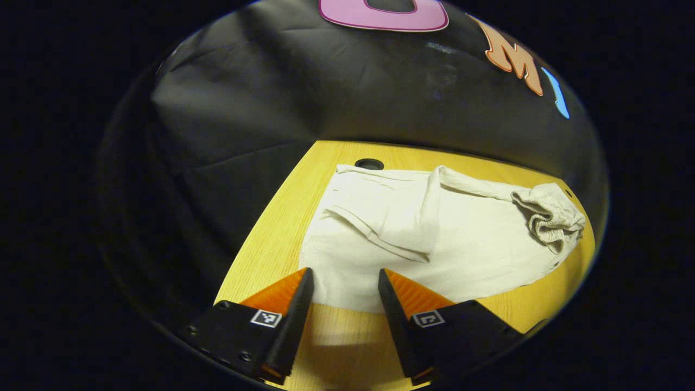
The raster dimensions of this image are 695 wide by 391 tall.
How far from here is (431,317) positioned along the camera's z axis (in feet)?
0.168

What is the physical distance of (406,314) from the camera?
0.205 feet

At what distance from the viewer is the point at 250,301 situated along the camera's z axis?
6.8 centimetres

